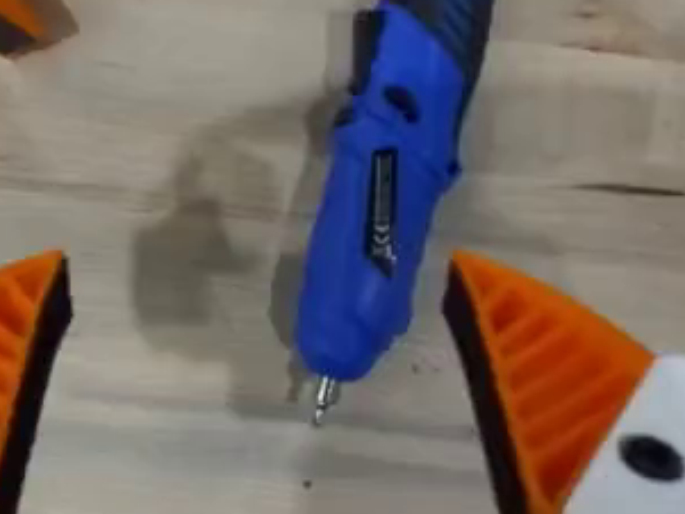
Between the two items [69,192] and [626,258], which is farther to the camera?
[626,258]

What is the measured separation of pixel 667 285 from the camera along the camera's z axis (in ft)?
1.308

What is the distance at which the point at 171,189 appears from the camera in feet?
1.192

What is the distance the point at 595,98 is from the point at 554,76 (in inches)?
0.83

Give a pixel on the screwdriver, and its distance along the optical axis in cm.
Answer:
[401,142], 33.1 cm

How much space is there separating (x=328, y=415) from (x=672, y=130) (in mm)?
200

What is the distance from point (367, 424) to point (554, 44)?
0.622 ft

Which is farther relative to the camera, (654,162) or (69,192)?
(654,162)

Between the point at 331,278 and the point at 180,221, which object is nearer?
the point at 331,278

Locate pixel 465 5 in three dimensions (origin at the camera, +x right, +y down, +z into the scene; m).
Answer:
(0.048, -0.100, 0.334)

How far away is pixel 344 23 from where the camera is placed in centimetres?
36.5

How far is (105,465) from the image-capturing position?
1.229 ft

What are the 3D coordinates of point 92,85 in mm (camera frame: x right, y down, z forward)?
(-110, -76, 353)

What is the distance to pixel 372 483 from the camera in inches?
15.45

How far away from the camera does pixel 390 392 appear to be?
38.8 cm

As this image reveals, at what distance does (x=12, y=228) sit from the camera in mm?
356

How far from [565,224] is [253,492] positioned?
0.187 meters

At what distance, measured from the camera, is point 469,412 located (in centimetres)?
39.3
